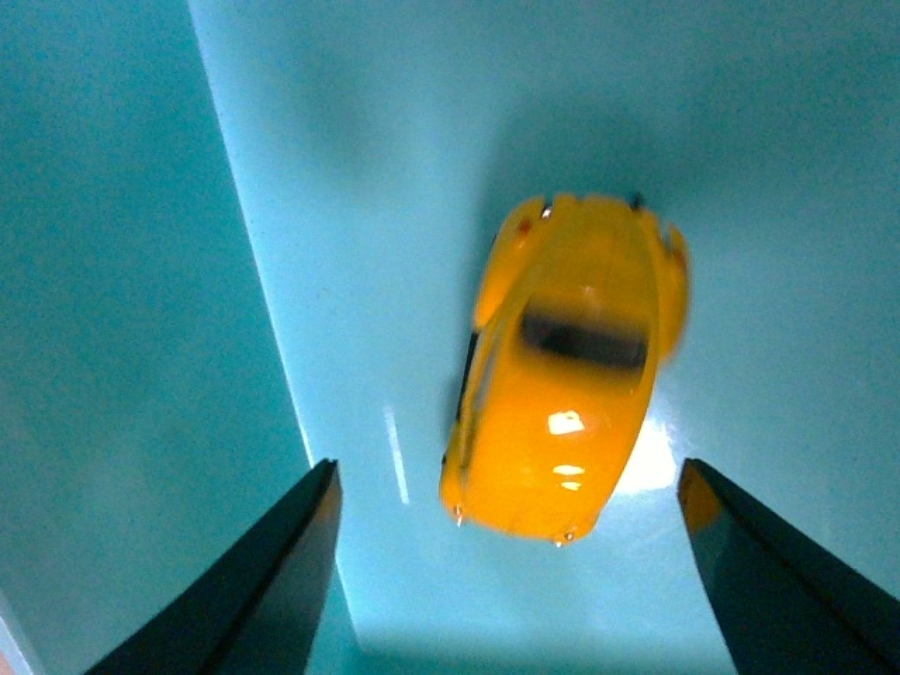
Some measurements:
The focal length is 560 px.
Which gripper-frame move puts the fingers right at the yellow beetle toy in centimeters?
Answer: right 1.4 cm / up 1.0 cm / forward 1.6 cm
